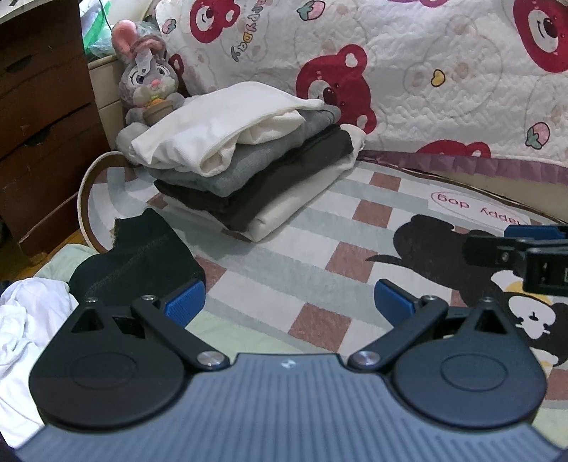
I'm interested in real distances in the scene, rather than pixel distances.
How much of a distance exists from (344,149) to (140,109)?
56.0 cm

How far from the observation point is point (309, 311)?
0.339 meters

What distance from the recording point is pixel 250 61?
24.89 inches

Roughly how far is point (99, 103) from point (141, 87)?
0.153 m

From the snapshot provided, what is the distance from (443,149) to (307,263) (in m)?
0.430

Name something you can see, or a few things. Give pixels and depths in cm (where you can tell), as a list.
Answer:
- black garment (141,259): 40.1 cm
- rug (320,248): 42.9 cm
- grey plush rabbit (145,78): 58.5 cm
- brown drawer chest (42,117)

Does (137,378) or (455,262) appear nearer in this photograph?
(137,378)

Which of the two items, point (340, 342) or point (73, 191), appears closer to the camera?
point (340, 342)

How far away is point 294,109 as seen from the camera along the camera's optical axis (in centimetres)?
41.9

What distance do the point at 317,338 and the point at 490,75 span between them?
0.617 meters

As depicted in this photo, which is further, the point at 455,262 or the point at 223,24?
the point at 223,24

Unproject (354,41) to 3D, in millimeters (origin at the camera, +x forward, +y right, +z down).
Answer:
(488, 155, -431)

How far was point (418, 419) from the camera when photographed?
39 millimetres

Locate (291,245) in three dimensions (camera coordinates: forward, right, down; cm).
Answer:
(43.4, 0.8, 3.0)

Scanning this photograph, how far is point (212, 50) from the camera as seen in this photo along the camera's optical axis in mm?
658

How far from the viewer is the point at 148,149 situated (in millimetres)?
406

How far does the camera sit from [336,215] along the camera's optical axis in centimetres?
48.6

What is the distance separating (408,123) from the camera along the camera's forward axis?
541mm
